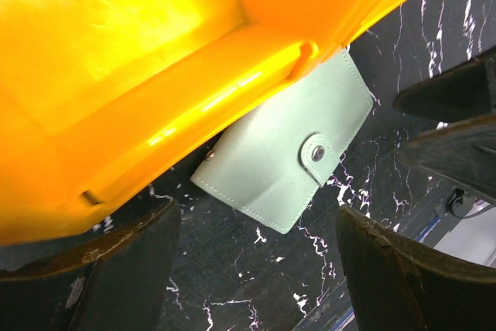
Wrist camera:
How far is the orange bin at (108, 81) from where the fingertips are? Reply in plain English.
=> Estimated at 84mm.
